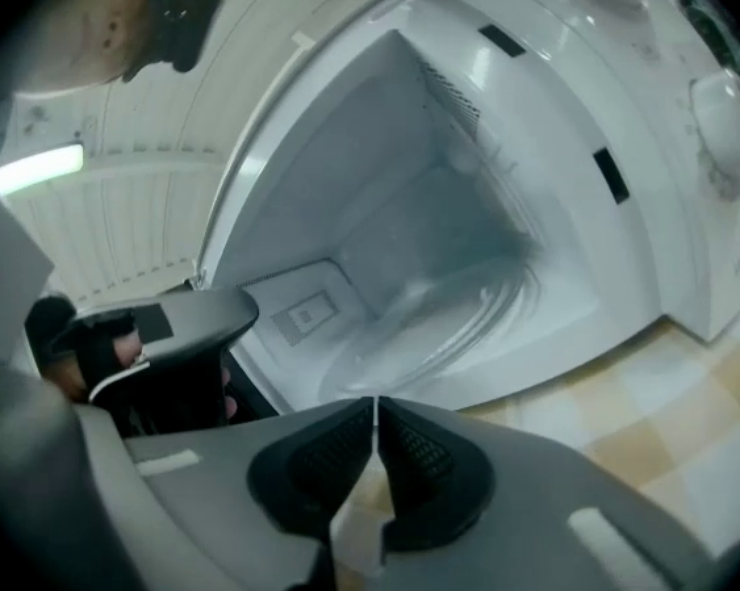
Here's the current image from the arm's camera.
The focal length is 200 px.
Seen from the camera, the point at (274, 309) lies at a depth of 0.280 m.
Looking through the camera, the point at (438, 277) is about 0.345 m away.
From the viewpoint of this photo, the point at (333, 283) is 0.399 m away.
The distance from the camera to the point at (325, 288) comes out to 0.387 m.
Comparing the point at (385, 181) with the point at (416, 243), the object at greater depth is the point at (416, 243).
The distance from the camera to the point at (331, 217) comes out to 0.279 m.
